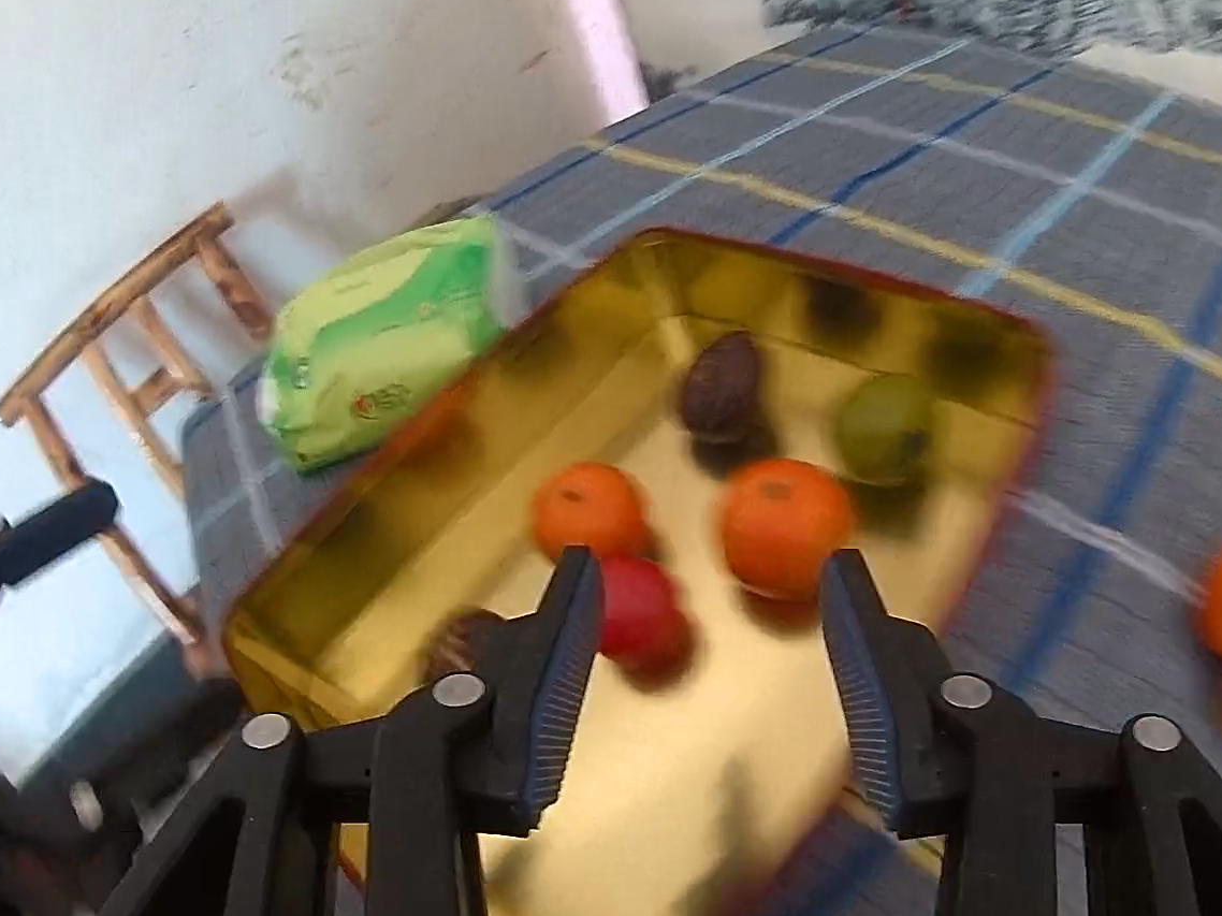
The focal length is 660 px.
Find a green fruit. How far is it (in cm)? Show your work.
Pixel: (886, 426)
Opposite edges: (877, 484), (893, 374)
Apparent size = √((893 - 877)² + (484 - 374)²) = 111 px
True size ≈ 3.5 cm
Depth = focal length · true size / apparent size = 660 · 3.5 / 111 = 20.8 cm
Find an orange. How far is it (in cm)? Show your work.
Pixel: (785, 509)
Opposite edges: (760, 593), (804, 463)
Apparent size = √((804 - 760)² + (593 - 463)²) = 137 px
True size ≈ 3.9 cm
Depth = focal length · true size / apparent size = 660 · 3.9 / 137 = 18.8 cm
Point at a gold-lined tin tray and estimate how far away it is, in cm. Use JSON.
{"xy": [695, 785], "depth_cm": 15.8}
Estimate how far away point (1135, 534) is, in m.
0.179
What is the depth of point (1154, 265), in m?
0.268
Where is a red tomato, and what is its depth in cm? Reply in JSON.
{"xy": [648, 636], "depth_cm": 17.3}
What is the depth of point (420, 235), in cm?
30.1
